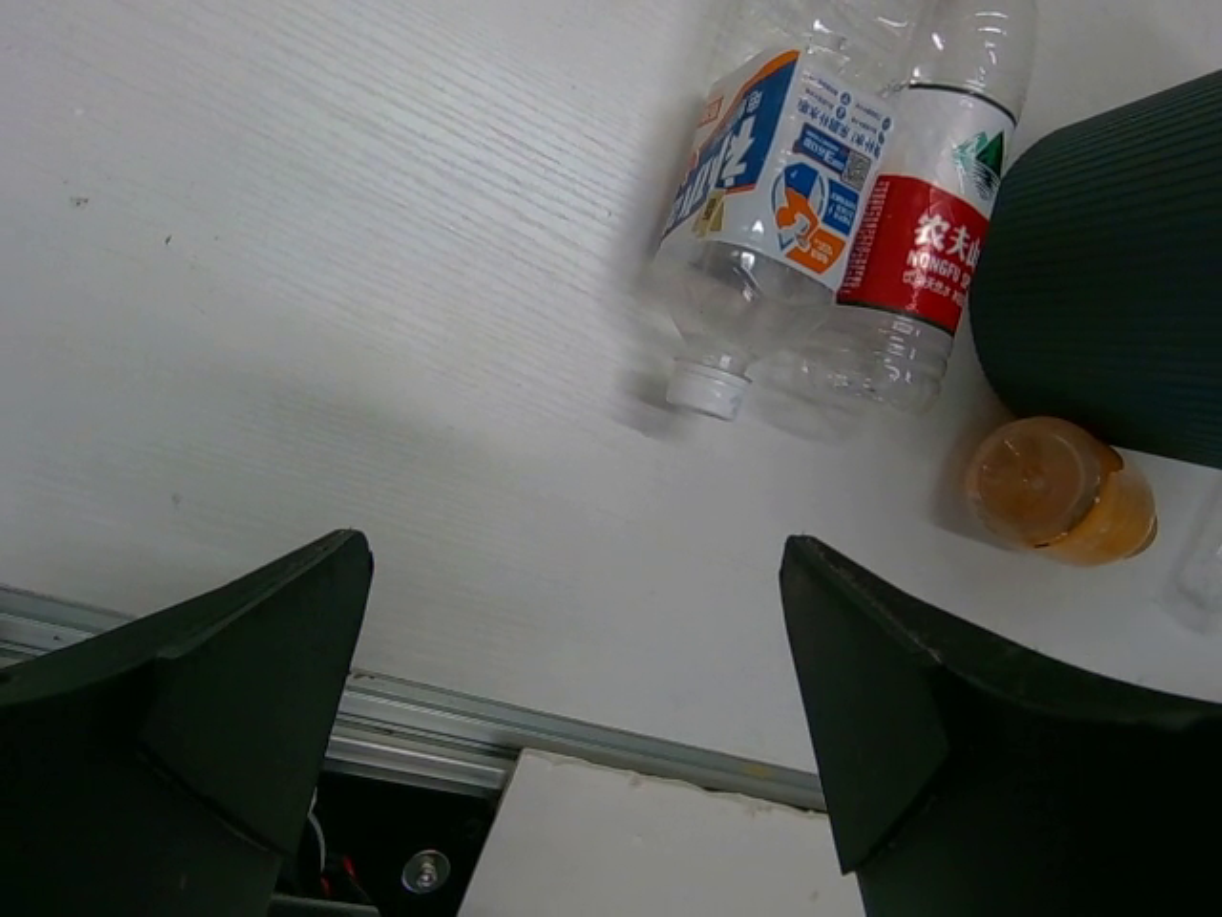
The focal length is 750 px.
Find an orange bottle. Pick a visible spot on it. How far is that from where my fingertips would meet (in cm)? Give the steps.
Where the fingertips would meet: at (569, 550), depth ≈ 14.9 cm
Orange bottle: at (1051, 488), depth ≈ 34.0 cm
Ahead = object depth − fingertip depth = 34.0 − 14.9 = 19.1 cm
Right of the fingertips ≈ 21.3 cm
Down from the fingertips ≈ -0.6 cm
Straight-line distance = √(ahead² + right² + down²) = √(19.1² + 21.3² + (-0.6)²) = 28.6 cm
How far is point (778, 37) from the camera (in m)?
0.319
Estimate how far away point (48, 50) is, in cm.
24.0
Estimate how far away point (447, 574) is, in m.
0.312
